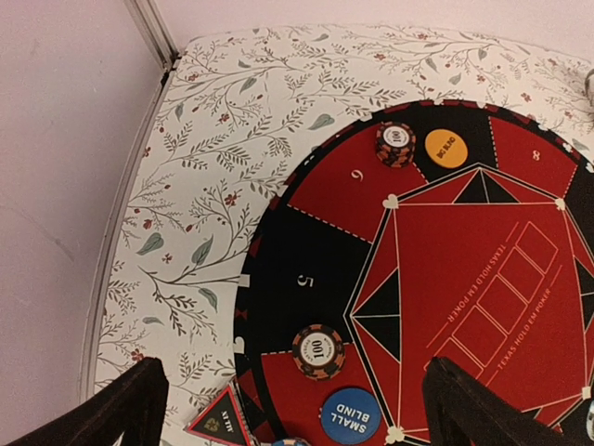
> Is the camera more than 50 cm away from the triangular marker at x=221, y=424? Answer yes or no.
no
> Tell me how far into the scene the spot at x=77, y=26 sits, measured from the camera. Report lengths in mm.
273
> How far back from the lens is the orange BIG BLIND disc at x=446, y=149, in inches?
12
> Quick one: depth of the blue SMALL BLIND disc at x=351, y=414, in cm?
22
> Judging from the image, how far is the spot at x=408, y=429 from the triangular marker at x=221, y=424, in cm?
15
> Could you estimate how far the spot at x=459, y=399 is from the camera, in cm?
7
